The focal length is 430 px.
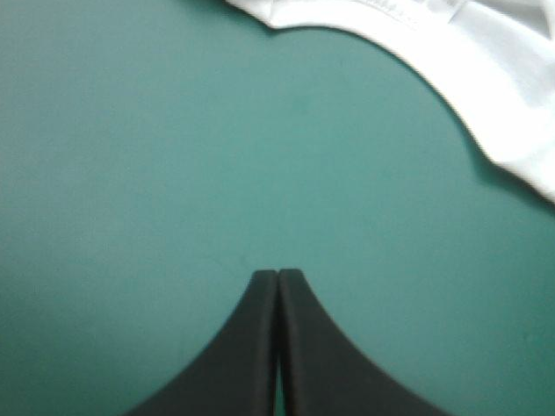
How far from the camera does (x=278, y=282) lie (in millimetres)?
107

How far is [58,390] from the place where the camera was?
165 mm

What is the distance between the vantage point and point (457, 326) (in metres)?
0.169

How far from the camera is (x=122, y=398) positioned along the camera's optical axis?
0.536 feet

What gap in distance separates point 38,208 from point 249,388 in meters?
0.157

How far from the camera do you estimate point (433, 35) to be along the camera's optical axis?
0.206 meters

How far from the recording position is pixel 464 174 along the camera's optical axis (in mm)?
188

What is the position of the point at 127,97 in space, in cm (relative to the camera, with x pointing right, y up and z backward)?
(-7.1, 5.2, -20.3)

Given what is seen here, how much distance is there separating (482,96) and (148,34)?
162 mm

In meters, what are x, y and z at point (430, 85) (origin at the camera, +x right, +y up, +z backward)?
(0.072, 0.057, -0.202)

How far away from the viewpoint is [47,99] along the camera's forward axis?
0.203 m

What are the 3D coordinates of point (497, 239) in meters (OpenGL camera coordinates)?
(0.089, -0.012, -0.179)

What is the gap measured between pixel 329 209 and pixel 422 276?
0.045 metres

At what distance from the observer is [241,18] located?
0.712 feet

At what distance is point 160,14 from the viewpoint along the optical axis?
218 millimetres

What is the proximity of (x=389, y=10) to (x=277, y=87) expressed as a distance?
0.069 meters

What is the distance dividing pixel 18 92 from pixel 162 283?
0.118m

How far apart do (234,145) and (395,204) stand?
7.5 cm
